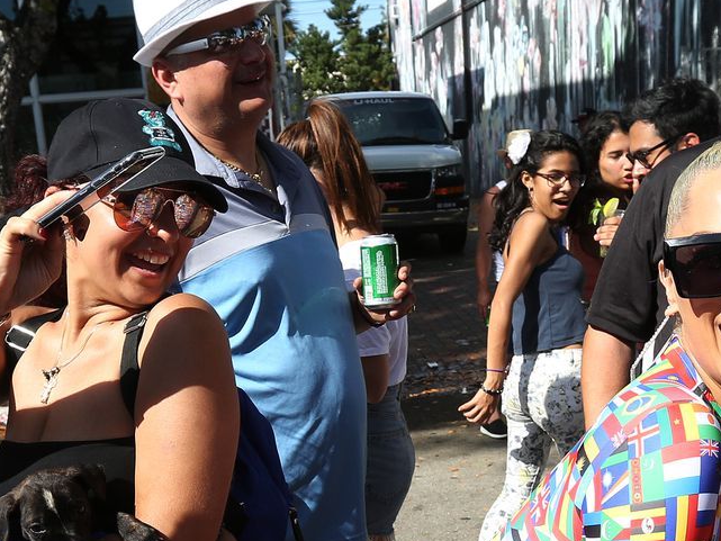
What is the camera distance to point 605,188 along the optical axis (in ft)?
17.2

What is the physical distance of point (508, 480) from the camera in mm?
4402

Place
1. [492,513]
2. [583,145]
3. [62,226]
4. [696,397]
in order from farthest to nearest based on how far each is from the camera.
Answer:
[583,145] → [492,513] → [62,226] → [696,397]

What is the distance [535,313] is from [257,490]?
9.28ft

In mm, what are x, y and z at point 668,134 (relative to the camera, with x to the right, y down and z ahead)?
(1297, -560, 4757)

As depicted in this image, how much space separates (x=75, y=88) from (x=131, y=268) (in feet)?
38.6

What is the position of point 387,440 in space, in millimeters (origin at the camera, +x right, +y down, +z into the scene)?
(83, 547, 3428)

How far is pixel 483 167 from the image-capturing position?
24664 millimetres

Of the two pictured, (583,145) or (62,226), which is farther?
(583,145)

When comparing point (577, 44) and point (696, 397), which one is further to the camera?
point (577, 44)

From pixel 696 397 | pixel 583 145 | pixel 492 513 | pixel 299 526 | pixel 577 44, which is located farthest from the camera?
pixel 577 44

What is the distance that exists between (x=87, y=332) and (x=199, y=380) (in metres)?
0.30

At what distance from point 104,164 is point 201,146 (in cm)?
54

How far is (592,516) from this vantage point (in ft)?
5.18

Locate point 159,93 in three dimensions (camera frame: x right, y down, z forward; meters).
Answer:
(-0.70, -0.60, 3.81)

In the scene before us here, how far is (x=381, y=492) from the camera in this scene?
3.36m

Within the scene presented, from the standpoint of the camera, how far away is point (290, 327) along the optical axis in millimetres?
2644

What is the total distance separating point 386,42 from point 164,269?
45.8 metres

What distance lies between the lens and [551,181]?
491 cm

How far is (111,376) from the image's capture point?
186 centimetres

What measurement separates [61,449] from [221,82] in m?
1.16

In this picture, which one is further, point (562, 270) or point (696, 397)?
point (562, 270)

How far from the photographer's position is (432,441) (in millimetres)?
6860
